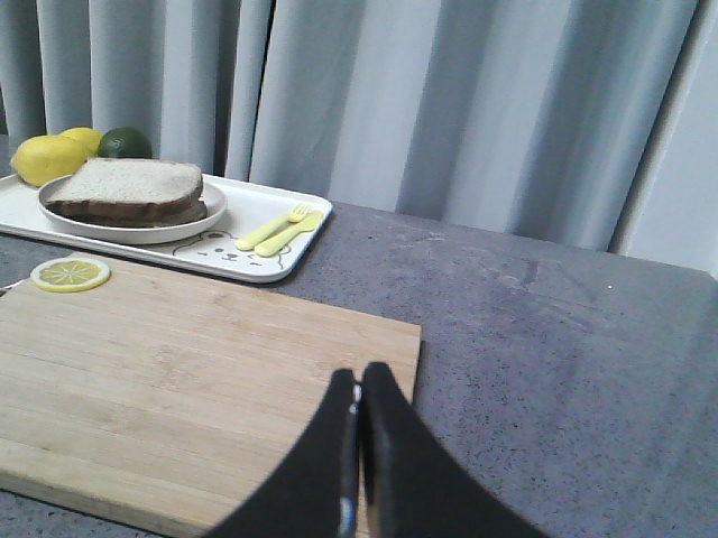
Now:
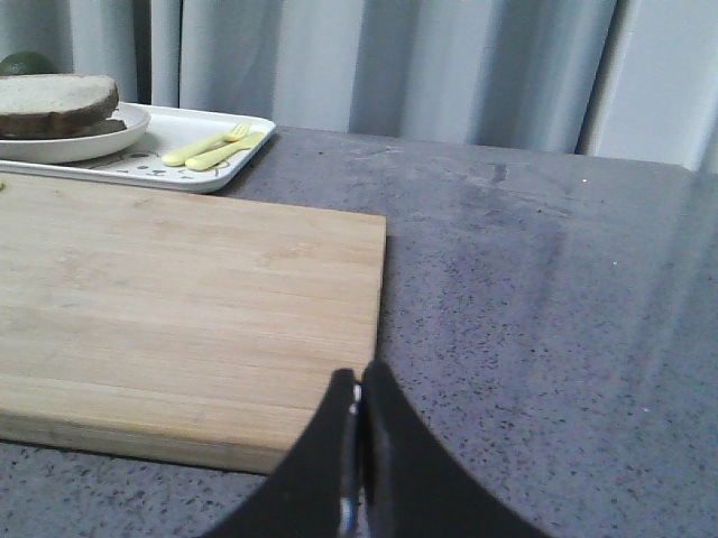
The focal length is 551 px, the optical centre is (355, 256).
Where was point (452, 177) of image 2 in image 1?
[486, 274]
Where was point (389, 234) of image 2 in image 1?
[423, 341]
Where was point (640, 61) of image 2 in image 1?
[673, 176]
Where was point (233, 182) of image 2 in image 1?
[294, 271]
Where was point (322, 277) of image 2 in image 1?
hidden
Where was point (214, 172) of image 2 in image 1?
[278, 258]
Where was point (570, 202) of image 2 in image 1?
[592, 312]
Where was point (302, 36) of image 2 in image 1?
[363, 125]
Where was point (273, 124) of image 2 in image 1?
[329, 204]
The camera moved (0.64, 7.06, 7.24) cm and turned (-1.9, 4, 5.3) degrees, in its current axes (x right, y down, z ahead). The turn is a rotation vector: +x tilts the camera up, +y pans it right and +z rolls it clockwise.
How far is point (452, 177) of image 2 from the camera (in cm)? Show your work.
Same point in image 1: (486, 274)
Lens distortion: small
Corrected for the turn = (486, 274) rotated by (1.9, -4, -5.3) degrees = (446, 245)
Shift in y = 245 - 177 = 68 px
Pixels from centre = 245 - 256 = -11 px
Depth = (focal length * move down - pixels from centre * move ahead) / shift = (551 * 7.06 - (-11) * 7.24) / 68 = (3890.06 - (-79.64)) / 68 = 3969.7 / 68 = 58.4 cm
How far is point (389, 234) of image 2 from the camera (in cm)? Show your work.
Same point in image 1: (423, 341)
Lens distortion: small
Corrected for the turn = (423, 341) rotated by (1.9, -4, -5.3) degrees = (391, 317)
Shift in y = 317 - 234 = 83 px
Pixels from centre = 317 - 256 = 61 px
Depth = (focal length * move down - pixels from centre * move ahead) / shift = (551 * 7.06 - 61 * 7.24) / 83 = (3890.06 - 441.64) / 83 = 3448.42 / 83 = 41.5 cm
